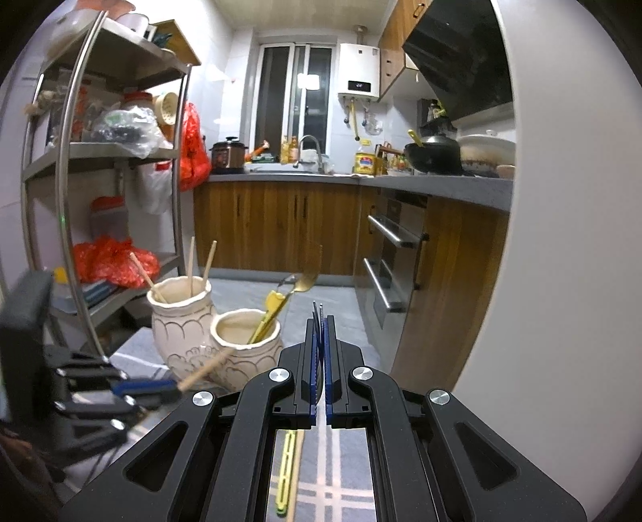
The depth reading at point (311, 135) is two hundred seven centimetres.
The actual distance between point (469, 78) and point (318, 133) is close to one hundred fifty-four centimetres.
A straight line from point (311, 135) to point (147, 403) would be two hundred thirty-five centimetres long.
